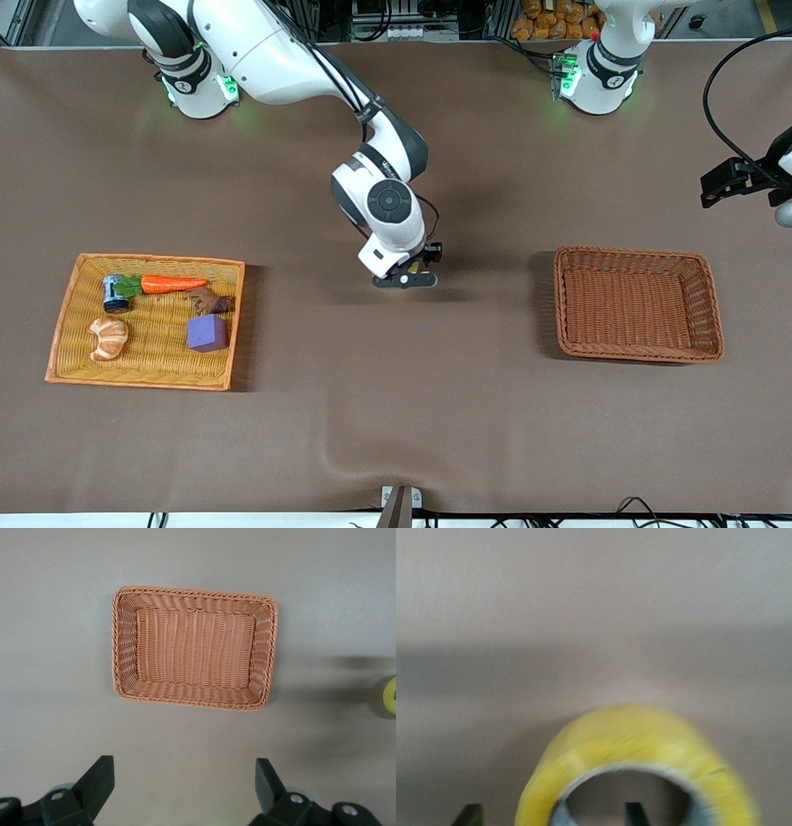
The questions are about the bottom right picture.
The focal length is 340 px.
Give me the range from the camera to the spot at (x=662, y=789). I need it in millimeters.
Roughly 195 mm
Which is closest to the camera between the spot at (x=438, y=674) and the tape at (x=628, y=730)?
The tape at (x=628, y=730)
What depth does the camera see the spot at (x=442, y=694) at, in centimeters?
Roughly 19.3 cm
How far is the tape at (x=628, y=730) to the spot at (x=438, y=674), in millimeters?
Roughly 114 mm
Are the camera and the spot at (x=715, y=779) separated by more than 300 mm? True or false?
False
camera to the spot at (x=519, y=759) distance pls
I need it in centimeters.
Roughly 19.6 cm
